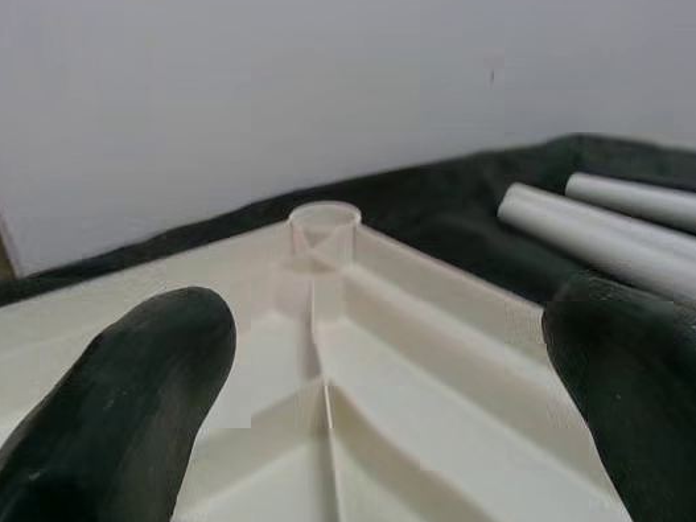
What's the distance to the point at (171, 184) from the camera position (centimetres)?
Around 45 centimetres.
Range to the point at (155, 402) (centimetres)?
Roughly 7 centimetres from the viewpoint.
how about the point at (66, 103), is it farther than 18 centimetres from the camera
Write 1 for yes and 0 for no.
1
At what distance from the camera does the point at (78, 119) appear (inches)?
It's about 15 inches away.
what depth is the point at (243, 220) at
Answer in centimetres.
Roughly 47 centimetres.
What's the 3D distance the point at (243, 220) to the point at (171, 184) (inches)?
Just about 3 inches.
